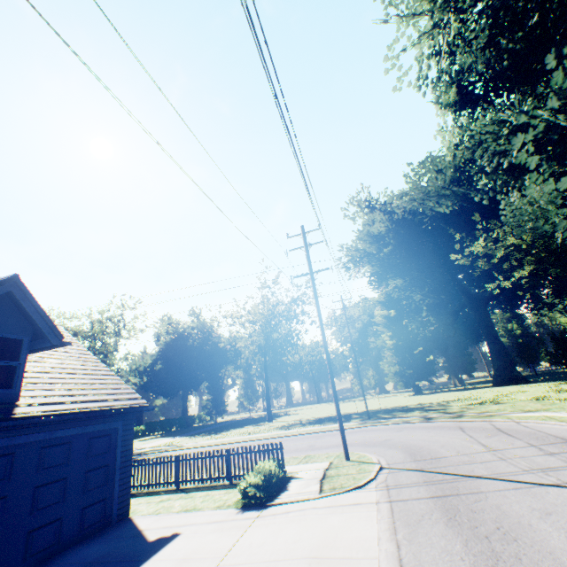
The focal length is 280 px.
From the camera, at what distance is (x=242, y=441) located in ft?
78.8

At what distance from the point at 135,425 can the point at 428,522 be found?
212 feet

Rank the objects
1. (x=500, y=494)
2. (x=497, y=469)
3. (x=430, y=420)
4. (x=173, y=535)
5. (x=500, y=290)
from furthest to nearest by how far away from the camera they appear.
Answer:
(x=500, y=290)
(x=430, y=420)
(x=497, y=469)
(x=173, y=535)
(x=500, y=494)

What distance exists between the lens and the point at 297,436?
2255cm

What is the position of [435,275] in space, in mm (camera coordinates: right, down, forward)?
(22174, -1228, 41375)

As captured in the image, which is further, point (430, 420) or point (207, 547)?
point (430, 420)

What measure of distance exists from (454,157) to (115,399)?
25198 millimetres

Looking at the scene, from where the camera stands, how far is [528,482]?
7.44 metres

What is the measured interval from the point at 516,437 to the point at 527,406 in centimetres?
984

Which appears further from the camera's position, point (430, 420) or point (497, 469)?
point (430, 420)

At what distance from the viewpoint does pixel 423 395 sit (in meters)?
47.1

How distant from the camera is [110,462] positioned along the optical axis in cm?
948

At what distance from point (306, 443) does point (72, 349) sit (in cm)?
1451

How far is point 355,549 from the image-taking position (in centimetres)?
553

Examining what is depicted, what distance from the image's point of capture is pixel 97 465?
9.04 meters

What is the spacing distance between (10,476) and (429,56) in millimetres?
26403

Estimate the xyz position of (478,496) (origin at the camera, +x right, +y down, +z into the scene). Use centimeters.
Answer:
(486, 530, 705)

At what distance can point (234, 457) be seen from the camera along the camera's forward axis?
12.2 meters

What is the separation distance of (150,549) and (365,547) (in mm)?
5233

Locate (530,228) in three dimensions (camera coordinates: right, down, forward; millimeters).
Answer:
(22139, -4968, 25438)

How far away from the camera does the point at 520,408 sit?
1858 centimetres

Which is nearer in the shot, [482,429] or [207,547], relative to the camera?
[207,547]

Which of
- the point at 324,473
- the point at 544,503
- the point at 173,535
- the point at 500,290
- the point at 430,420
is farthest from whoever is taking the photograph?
the point at 500,290
